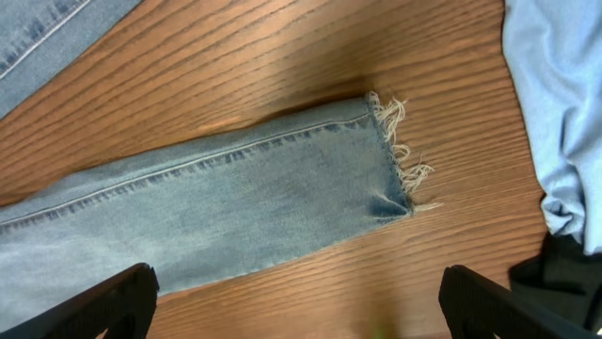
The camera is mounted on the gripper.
Tell me the along-axis distance from the gripper's tips to the pale blue cloth near (x=552, y=27). Measure in inches.
=> 5.8 in.
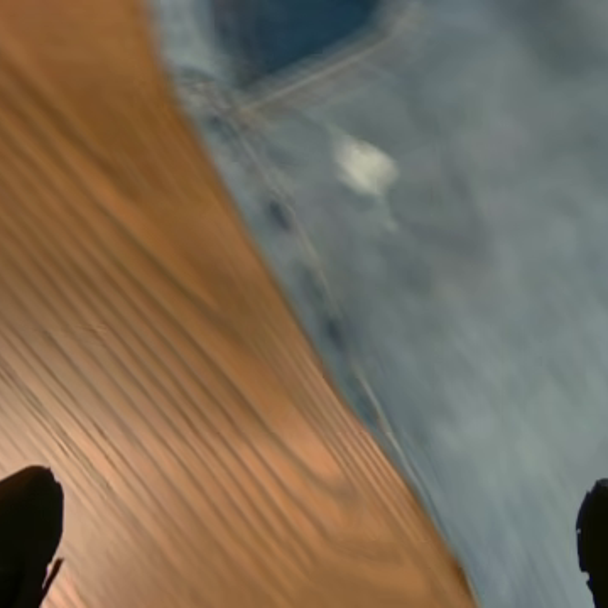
Tell me the along-axis distance from the gripper's tips to the denim near (x=542, y=179). Measure in inches.
=> 6.7 in.
